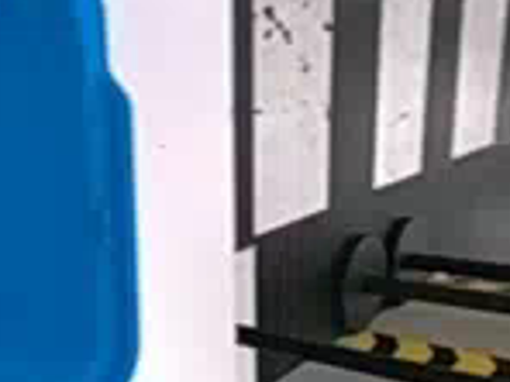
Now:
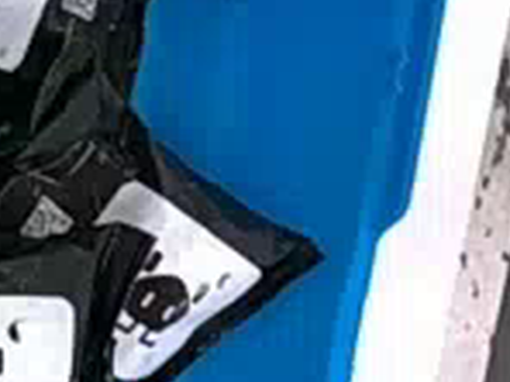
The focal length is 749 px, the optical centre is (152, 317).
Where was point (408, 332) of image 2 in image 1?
[190, 22]
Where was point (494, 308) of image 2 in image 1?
[325, 81]
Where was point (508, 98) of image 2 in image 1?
out of view
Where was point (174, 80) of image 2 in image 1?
out of view
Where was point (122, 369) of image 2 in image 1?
out of view
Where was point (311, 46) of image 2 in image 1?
out of view
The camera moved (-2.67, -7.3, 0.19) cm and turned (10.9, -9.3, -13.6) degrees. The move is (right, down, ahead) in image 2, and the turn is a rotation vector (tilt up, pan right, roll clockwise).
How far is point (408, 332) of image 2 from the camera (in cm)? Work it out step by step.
Match in image 1: (190, 22)
Lens distortion: small
Without the rotation = (190, 22) rotated by (-10.9, 9.3, 13.6) degrees = (359, 201)
Disparity in y = 201 - 332 = -131 px
Pixels from centre = 201 - 317 = -116 px
Depth = (focal length * move down - pixels from centre * move ahead) / disparity = (749 * (-7.3) - (-116) * 0.19) / (-131) = (-5467.7 - (-22.04)) / (-131) = -5445.66 / (-131) = 41.6 cm
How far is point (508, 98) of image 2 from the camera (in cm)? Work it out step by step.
Match in image 1: out of view, so can't triangulate
Estimated depth: about 184.4 cm
